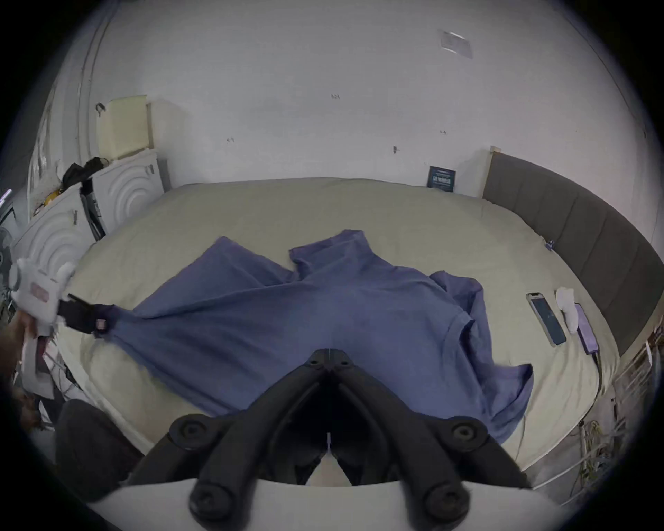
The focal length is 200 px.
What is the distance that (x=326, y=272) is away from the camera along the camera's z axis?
31.7 centimetres

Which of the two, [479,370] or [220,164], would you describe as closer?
[479,370]

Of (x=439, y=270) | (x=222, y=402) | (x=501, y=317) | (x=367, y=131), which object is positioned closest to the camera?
(x=222, y=402)

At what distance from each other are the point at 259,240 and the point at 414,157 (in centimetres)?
97.6

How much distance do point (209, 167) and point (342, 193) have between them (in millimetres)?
984

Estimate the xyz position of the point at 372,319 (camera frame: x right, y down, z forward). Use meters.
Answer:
(0.054, 0.071, 0.250)

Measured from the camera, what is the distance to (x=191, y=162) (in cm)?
101.2

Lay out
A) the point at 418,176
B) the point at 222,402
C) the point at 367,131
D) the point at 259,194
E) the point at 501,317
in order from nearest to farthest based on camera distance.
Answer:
the point at 222,402
the point at 501,317
the point at 259,194
the point at 367,131
the point at 418,176

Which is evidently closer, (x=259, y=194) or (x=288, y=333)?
(x=288, y=333)

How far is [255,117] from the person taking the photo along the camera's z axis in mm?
858

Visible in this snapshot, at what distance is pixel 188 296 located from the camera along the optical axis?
274mm

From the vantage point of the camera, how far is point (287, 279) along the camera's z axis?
0.327 meters

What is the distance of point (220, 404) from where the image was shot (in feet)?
0.528

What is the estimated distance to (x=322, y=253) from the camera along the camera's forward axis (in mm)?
362

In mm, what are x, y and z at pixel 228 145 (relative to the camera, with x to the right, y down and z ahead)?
(-639, -745, 955)

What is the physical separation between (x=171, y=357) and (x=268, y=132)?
3.777 feet

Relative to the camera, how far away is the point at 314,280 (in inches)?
12.00

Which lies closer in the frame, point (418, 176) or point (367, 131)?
point (367, 131)

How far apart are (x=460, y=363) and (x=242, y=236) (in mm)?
492

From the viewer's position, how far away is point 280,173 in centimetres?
105.8

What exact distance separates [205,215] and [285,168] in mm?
635

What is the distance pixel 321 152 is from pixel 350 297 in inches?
38.33

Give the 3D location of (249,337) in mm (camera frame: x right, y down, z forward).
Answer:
(-105, 91, 225)
